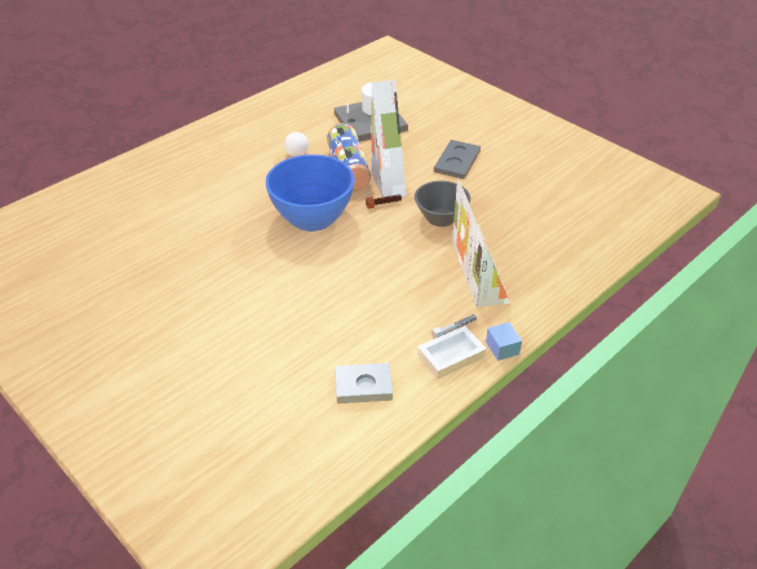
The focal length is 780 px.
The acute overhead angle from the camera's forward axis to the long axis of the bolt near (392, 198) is 74 degrees.
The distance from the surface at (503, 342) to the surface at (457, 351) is 6.2cm.
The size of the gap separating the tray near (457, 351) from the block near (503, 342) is 1.3cm.
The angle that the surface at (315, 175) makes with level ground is 68 degrees.
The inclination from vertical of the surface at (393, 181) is 24 degrees.
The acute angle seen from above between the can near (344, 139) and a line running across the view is 77 degrees.
